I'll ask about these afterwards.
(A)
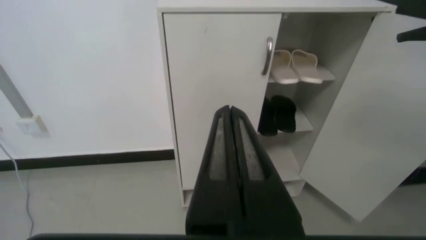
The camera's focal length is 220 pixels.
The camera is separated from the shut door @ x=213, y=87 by 527 mm.
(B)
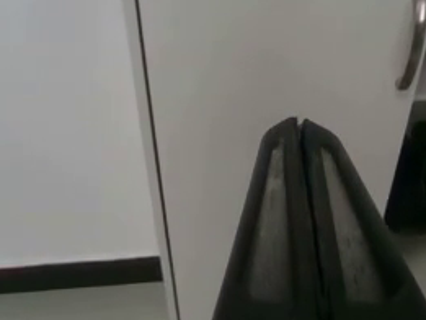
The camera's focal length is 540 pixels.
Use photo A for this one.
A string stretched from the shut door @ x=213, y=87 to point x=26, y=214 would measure 953 mm.
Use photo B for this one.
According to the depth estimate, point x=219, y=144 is 486 mm from the camera.
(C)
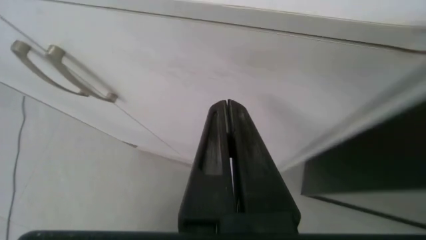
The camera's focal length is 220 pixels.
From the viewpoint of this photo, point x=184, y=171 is 950 mm away.
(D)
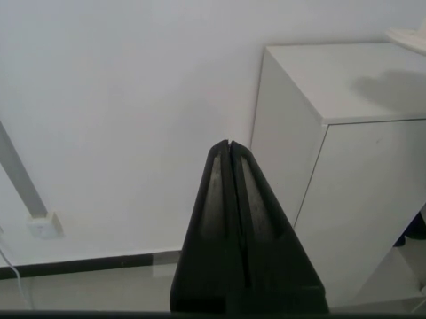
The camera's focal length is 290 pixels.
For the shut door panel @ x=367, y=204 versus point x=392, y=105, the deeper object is the shut door panel @ x=367, y=204.
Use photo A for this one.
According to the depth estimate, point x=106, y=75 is 772 mm from the camera.
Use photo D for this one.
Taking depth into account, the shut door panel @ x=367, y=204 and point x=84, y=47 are 563 mm apart.
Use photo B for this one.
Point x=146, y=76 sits 428 mm from the camera.
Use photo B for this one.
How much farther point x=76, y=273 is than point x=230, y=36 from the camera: 593 mm.
